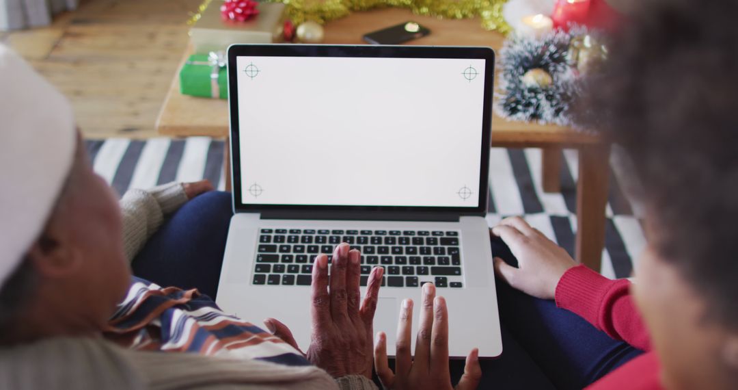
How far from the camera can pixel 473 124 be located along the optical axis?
3.42 ft

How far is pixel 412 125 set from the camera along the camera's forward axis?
1051mm

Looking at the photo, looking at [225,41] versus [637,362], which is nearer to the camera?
[637,362]

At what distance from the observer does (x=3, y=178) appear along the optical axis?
469 millimetres

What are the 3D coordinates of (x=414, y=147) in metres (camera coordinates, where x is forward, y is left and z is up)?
(1.06, -0.07, 0.07)

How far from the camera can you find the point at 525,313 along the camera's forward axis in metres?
1.00

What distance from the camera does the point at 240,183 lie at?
1.07 m

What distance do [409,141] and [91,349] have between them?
2.10 ft

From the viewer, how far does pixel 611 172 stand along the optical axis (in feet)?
1.76

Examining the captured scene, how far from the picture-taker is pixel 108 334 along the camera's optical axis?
737 mm

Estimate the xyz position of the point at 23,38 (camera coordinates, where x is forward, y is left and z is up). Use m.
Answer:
(2.99, 1.50, 0.68)

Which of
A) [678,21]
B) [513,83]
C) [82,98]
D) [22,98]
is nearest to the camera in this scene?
[678,21]

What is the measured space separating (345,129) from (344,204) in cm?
12

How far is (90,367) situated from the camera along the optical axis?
1.63 ft

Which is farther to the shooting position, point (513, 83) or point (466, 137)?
point (513, 83)

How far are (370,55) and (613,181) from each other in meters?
0.51

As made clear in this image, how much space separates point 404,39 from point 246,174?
0.58 m

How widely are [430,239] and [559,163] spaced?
44.7 inches

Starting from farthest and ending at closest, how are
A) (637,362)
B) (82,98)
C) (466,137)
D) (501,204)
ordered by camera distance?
1. (82,98)
2. (501,204)
3. (466,137)
4. (637,362)

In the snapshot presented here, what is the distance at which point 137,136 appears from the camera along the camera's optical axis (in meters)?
2.37

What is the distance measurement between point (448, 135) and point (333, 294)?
33cm

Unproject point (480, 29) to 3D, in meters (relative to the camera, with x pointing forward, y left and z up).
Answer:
(1.53, -0.25, 0.37)

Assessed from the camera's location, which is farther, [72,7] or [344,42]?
[72,7]
